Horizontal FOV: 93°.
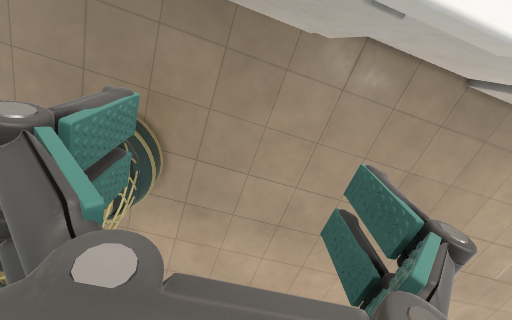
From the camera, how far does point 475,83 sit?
1.178 m

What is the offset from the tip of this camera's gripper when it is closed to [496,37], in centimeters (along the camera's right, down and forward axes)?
(29.5, -15.4, 16.4)

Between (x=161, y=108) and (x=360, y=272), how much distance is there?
4.165ft

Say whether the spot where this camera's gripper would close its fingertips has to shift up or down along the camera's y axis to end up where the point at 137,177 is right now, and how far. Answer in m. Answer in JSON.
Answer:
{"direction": "down", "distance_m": 0.073}

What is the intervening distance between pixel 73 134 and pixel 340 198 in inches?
61.41

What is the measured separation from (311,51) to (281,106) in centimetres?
28.6

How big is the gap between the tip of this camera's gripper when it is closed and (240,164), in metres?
1.250

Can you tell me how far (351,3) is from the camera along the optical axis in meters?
0.420

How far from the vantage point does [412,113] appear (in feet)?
4.206

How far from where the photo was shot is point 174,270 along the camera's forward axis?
1.718 m

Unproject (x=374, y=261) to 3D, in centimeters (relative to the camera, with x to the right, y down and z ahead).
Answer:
(5.3, 4.5, 10.8)

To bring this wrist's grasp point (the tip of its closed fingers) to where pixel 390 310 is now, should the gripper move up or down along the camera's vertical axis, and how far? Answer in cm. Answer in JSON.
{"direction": "down", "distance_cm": 2.0}

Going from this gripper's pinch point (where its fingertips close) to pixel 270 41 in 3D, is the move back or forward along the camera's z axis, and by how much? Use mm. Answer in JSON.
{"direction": "forward", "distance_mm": 982}

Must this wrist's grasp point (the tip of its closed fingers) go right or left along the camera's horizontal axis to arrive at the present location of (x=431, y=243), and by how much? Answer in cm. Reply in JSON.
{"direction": "right", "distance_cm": 6.1}

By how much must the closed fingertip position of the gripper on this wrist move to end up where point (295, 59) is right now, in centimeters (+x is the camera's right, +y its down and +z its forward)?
(19.2, -47.9, 101.8)

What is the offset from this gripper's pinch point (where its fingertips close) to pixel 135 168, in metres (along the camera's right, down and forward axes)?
(-0.539, 0.031, 0.976)

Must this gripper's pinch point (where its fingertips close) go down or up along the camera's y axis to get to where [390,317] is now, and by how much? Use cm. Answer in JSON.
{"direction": "down", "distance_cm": 2.1}

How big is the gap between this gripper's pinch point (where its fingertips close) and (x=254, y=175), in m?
1.283

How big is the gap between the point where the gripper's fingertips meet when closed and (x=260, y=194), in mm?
1354

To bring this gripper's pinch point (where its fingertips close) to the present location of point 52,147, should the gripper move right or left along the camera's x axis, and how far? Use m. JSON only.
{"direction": "left", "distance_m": 0.040}
